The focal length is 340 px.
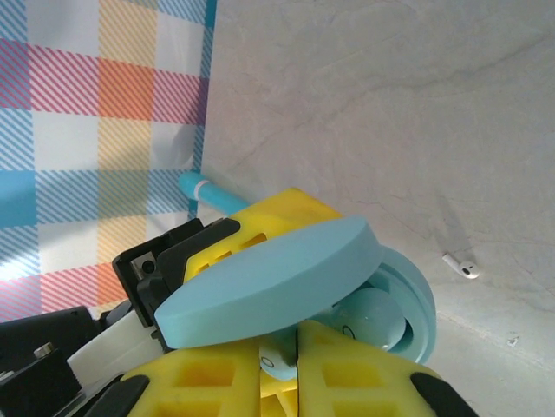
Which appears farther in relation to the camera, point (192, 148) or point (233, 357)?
point (192, 148)

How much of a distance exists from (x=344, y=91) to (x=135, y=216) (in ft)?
1.45

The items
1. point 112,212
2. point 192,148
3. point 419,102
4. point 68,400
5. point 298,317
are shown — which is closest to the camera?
point 298,317

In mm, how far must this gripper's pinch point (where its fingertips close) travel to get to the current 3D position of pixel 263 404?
46

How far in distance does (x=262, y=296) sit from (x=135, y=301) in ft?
0.34

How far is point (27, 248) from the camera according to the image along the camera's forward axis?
52.9cm

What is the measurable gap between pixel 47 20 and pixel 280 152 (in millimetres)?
367

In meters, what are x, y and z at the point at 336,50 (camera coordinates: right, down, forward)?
(0.071, -0.178, 0.381)

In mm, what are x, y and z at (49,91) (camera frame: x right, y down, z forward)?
(-324, -171, 488)

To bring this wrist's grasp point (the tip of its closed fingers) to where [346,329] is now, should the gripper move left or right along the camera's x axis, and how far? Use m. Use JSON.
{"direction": "right", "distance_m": 0.017}

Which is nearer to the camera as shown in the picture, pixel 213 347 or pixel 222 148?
pixel 213 347

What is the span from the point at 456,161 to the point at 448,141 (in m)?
0.02

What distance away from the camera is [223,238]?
115 mm

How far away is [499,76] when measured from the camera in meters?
0.27

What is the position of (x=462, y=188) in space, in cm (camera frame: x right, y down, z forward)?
(16.4, -1.8, 29.4)

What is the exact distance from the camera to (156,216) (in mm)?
657

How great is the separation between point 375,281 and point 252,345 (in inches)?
1.34

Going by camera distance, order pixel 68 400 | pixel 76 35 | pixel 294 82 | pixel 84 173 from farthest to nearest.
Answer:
pixel 84 173
pixel 76 35
pixel 294 82
pixel 68 400

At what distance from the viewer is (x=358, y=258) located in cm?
6.4

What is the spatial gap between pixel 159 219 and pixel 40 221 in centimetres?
19.7

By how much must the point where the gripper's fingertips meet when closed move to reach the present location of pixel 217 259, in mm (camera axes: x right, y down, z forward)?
(-21, -18, 25)

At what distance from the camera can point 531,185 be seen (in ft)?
0.84

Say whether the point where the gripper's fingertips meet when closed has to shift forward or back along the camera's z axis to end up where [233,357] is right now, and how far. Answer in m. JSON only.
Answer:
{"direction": "back", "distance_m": 0.023}

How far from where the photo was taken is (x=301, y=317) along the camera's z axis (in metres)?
0.06

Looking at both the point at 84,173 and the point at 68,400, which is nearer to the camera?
the point at 68,400

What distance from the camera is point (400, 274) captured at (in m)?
0.08

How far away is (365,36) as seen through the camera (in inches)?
13.87
